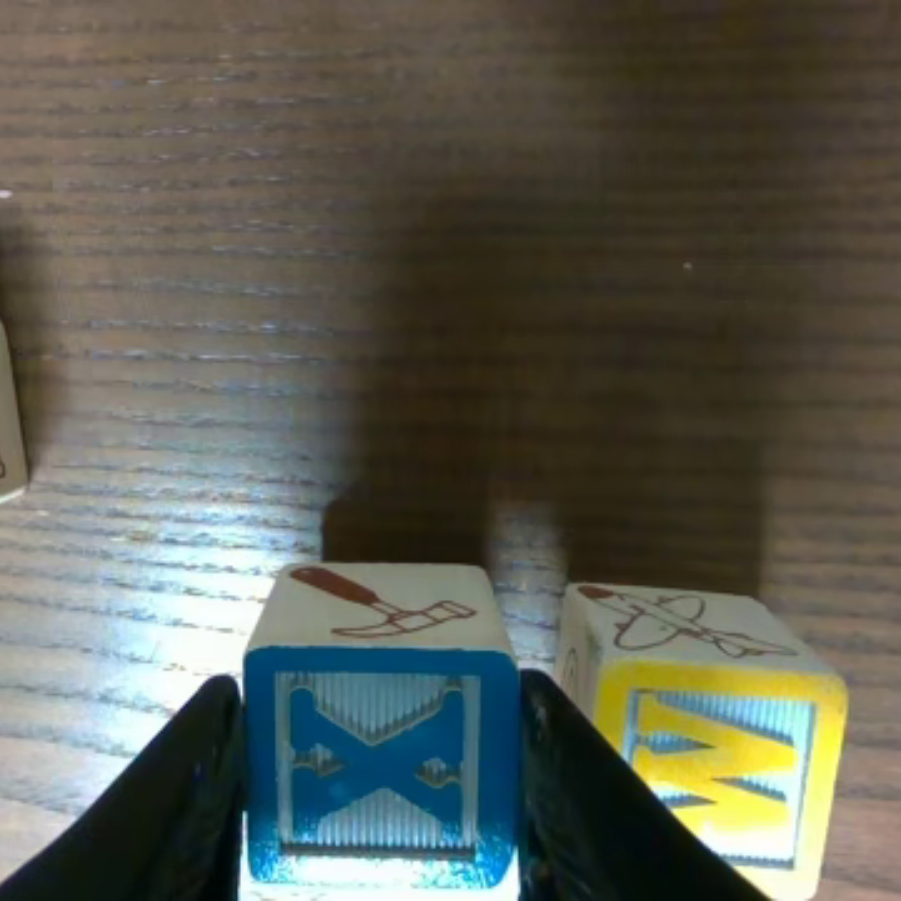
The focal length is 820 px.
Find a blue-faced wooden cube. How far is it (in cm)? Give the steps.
Position in the image: (381, 666)
Opposite edges: (249, 725), (516, 725)
Apparent size = 516 - 249 = 267 px
Actual size: about 2.9 cm
Depth = focal length * actual size / apparent size = 820 * 2.9 / 267 = 8.9 cm
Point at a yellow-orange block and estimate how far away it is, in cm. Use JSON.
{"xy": [709, 697], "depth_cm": 9.8}
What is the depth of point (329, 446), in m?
0.129
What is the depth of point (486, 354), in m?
0.125
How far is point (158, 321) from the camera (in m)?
0.129
